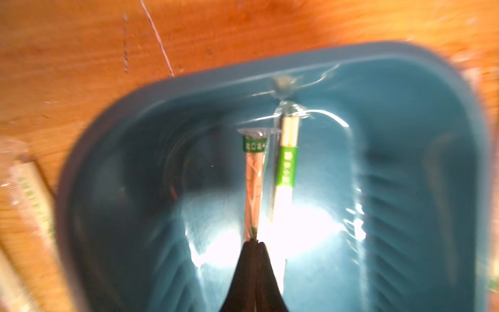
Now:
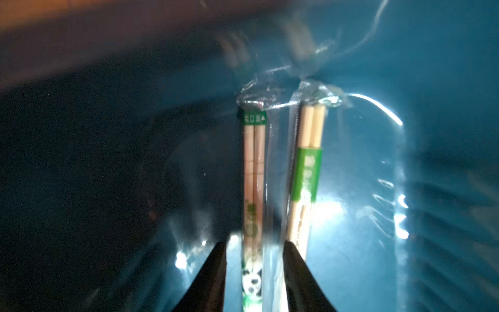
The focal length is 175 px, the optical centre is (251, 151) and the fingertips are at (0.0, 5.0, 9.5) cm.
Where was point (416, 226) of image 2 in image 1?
[367, 208]
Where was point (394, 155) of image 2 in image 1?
[349, 154]
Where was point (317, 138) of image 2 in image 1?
[294, 139]
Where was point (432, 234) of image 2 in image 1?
[377, 212]
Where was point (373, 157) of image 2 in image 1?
[335, 156]
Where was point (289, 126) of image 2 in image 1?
[274, 131]
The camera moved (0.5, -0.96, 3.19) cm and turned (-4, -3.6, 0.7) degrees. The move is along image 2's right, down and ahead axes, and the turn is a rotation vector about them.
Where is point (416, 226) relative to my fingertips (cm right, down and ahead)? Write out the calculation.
Match in image 1: (367, 208)
Lens distortion: small
Corrected for the turn = (367, 208) rotated by (4, 3.6, -0.7) degrees = (382, 195)
Shift in x = 382 − 416 = -34 px
Pixels from centre = 382 − 251 = 131 px
Depth = (focal length × move right − pixels from centre × move ahead) / shift = (175 × 0.5 − 131 × 3.19) / (-34) = (87.5 − 417.89) / (-34) = -330.39 / (-34) = 9.7 cm
Right of the camera ≈ 9.2 cm
Down from the camera ≈ 3.9 cm
Offset = (right, down, depth) − fingertips = (9.2, 3.9, 9.7) − (0.0, 5.0, 9.5) = (9.2, -1.1, 0.2) cm
Between the fingers? no
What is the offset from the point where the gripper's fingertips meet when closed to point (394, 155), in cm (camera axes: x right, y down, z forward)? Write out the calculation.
Match in image 1: (349, 154)
Lens distortion: small
Corrected for the turn = (349, 154) rotated by (4, 3.6, -0.7) degrees = (364, 140)
Shift in x = 364 − 394 = -30 px
Pixels from centre = 364 − 251 = 113 px
Depth = (focal length × move right − pixels from centre × move ahead) / shift = (175 × 0.5 − 113 × 3.19) / (-30) = (87.5 − 360.47) / (-30) = -272.97 / (-30) = 9.1 cm
Right of the camera = (x − centre x) × depth / focal length = (394 − 251) × 9.1 / 175 = 7.4 cm
Down from the camera = (y − centre y) × depth / focal length = (155 − 151) × 9.1 / 175 = 0.2 cm
Offset = (right, down, depth) − fingertips = (7.4, 0.2, 9.1) − (0.0, 5.0, 9.5) = (7.4, -4.8, -0.4) cm
Between the fingers? no
